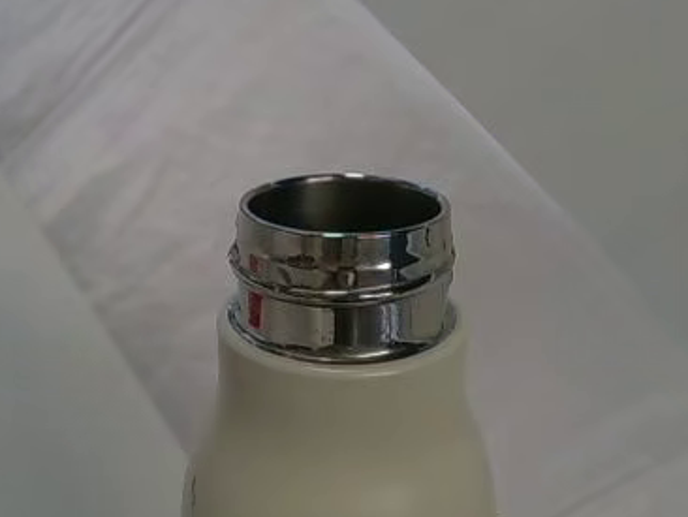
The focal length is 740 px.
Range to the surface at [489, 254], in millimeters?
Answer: 533 millimeters
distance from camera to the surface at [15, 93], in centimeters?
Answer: 70.1 centimeters
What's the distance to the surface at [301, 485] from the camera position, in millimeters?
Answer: 136 millimeters
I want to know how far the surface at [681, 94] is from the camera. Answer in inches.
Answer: 28.0 inches
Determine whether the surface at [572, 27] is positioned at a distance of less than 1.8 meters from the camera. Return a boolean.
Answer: True
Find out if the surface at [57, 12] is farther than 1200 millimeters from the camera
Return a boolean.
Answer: False
